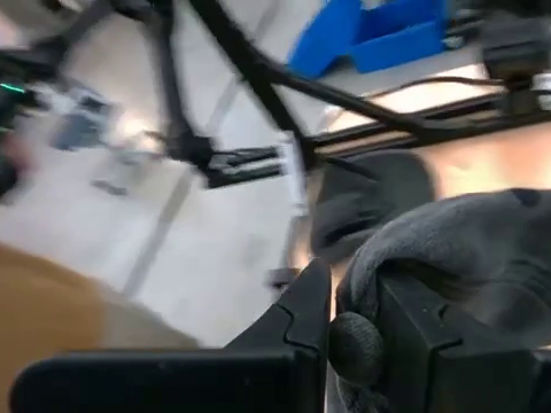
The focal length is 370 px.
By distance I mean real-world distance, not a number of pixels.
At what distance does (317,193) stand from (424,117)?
0.229m

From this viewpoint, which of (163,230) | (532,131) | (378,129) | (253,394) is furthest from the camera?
(163,230)

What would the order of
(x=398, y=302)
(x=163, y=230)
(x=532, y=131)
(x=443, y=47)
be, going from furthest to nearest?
(x=163, y=230) > (x=443, y=47) > (x=532, y=131) > (x=398, y=302)

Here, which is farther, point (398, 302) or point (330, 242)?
point (330, 242)

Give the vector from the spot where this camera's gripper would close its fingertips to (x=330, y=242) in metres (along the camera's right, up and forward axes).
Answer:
(0.063, -0.035, 0.446)

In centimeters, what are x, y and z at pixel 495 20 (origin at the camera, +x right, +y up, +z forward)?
(28.7, 24.4, 45.4)

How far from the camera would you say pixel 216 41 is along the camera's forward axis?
1.828 ft

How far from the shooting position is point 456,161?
1.847ft

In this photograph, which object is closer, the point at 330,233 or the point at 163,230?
the point at 330,233

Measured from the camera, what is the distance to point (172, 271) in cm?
233.3

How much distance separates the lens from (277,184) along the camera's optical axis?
7.516ft

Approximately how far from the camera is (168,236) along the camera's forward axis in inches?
102.62

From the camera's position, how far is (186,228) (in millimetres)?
2547

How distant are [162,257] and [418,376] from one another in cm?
256.0

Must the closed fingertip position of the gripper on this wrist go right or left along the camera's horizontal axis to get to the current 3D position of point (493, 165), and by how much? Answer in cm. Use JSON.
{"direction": "right", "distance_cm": 30.4}

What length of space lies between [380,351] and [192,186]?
2.855 meters

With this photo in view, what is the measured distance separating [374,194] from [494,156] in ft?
0.617

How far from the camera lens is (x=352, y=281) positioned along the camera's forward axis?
0.309ft

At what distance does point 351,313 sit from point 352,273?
11mm

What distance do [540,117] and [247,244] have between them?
172.4 centimetres

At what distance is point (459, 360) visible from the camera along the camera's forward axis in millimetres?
49

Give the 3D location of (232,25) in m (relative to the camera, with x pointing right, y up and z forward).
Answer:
(-0.060, 0.259, 0.538)

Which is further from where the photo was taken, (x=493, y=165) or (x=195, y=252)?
(x=195, y=252)

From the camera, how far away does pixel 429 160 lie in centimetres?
59.4

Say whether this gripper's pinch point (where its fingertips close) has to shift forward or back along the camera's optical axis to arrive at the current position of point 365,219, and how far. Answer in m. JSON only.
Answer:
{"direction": "forward", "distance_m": 0.441}

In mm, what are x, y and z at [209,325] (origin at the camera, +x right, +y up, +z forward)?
(-327, -600, 1894)

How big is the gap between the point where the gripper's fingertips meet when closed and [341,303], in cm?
1.6
